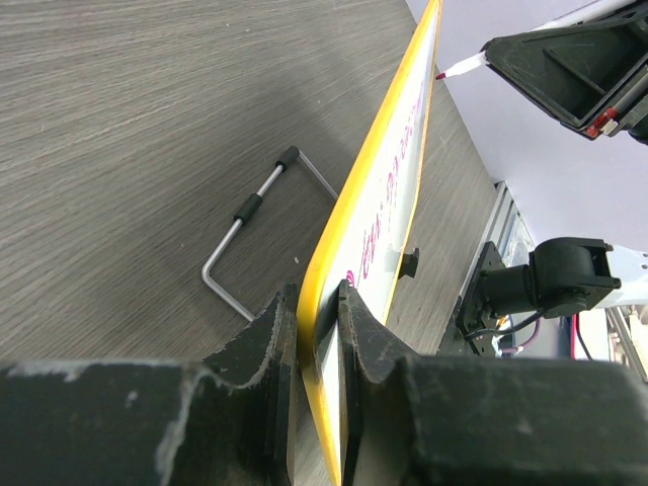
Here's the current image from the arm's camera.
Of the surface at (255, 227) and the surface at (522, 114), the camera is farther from the surface at (522, 114).
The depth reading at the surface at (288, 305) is 11.6 cm.
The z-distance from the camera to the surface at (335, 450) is 18.9 cm.
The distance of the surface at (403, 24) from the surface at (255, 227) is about 48.4 cm.
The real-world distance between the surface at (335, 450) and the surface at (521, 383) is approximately 17.8 cm.
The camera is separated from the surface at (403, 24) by 60.8 cm.
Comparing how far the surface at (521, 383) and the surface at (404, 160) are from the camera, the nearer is the surface at (521, 383).
